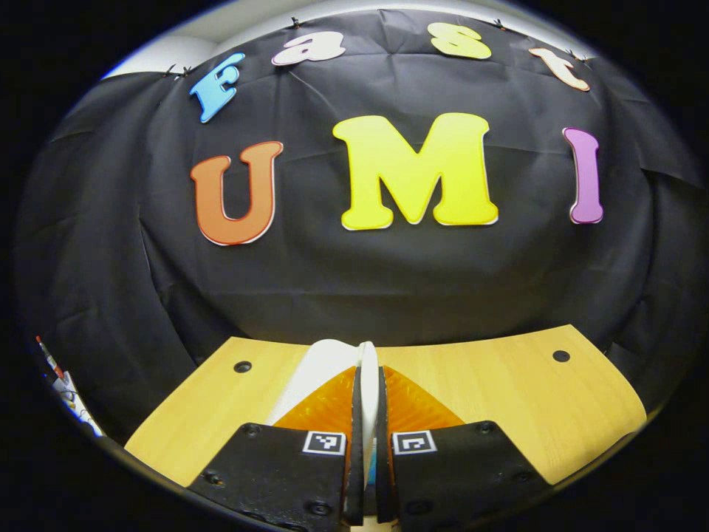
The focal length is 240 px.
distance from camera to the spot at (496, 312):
47.5 centimetres
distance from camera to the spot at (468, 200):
41.6 centimetres
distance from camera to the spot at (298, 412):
8.3 centimetres
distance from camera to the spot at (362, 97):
39.4 centimetres
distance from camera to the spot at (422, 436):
5.9 centimetres
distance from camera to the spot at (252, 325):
59.3 centimetres
